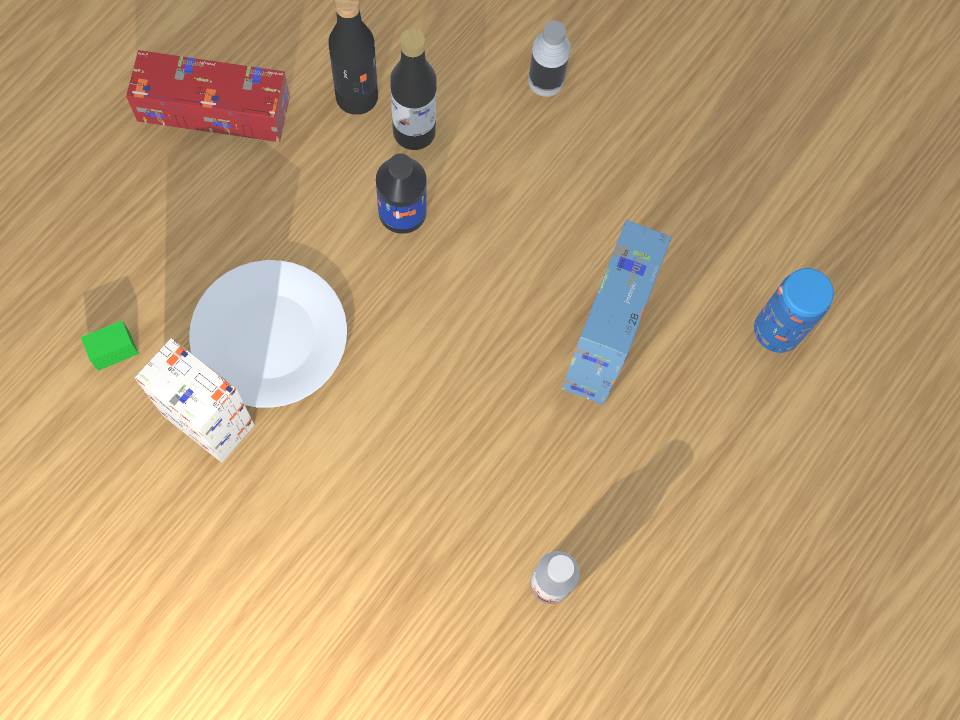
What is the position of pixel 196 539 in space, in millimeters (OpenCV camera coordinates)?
(-354, 224, 1550)

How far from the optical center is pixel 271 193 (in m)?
1.702

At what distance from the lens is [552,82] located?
5.680ft

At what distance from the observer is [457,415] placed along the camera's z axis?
1.614 meters

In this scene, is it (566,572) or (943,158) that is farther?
(943,158)

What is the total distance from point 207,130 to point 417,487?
1.912ft

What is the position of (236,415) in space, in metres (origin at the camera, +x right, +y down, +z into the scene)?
(-0.296, 0.067, 1.509)

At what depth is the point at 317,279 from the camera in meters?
1.646

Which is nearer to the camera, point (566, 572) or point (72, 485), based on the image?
point (566, 572)

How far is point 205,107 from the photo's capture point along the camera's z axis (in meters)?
1.661

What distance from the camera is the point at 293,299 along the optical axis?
1.650 metres

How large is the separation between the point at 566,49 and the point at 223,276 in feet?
1.812

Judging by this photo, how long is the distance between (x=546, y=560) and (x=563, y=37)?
0.693 metres

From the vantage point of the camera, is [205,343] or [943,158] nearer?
[205,343]

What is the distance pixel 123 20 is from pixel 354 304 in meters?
0.549

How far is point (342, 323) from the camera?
1628 mm

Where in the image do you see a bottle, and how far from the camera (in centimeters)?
[401,194], 159.1 centimeters

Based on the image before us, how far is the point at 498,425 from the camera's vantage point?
63.48 inches
